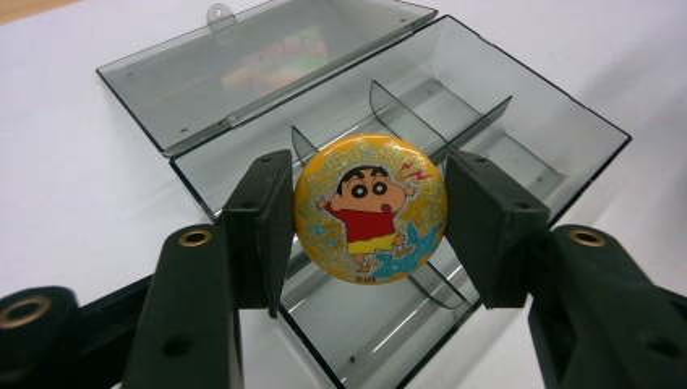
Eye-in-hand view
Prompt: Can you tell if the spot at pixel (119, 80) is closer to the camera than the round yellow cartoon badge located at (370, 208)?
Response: No.

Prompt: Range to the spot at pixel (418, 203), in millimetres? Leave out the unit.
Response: 89

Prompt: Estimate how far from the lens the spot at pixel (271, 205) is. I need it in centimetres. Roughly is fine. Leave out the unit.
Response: 8

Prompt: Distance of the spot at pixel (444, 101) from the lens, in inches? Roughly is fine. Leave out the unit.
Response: 9

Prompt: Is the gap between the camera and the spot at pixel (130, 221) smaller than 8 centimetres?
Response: No.

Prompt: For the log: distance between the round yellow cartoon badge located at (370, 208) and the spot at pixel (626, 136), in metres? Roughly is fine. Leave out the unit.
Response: 0.16

